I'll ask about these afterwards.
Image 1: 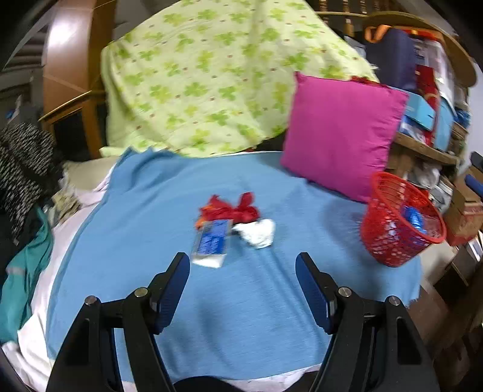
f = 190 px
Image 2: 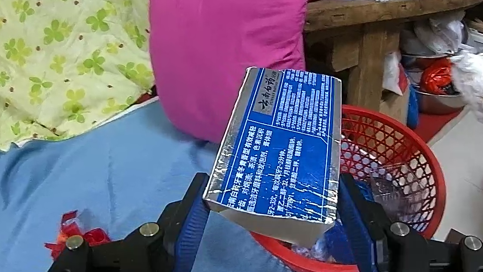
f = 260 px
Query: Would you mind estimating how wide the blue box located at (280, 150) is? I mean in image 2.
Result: Maybe 5.6 cm.
